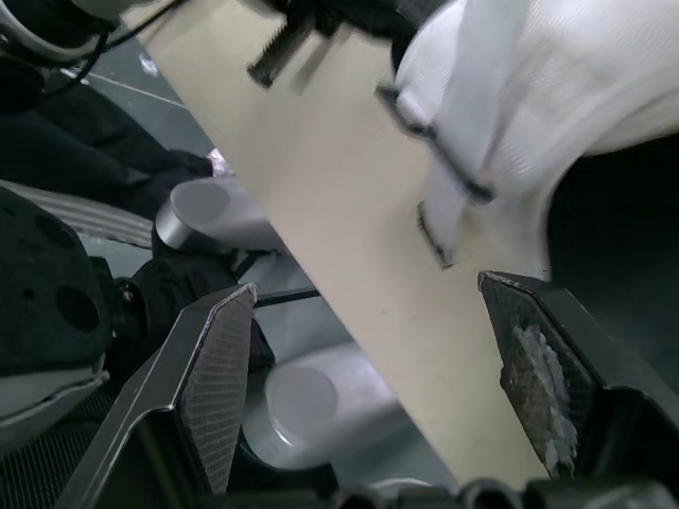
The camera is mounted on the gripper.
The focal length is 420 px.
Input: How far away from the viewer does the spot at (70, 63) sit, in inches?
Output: roughly 11.0 in
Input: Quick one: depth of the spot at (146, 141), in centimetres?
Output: roughly 82.0 cm
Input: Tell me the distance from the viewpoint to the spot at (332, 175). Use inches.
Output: roughly 8.7 in
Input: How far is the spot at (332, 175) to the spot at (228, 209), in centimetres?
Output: roughly 23.1 cm
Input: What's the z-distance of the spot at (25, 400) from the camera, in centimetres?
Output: roughly 17.7 cm
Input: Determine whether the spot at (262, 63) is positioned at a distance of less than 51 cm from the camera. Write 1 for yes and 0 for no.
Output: 1
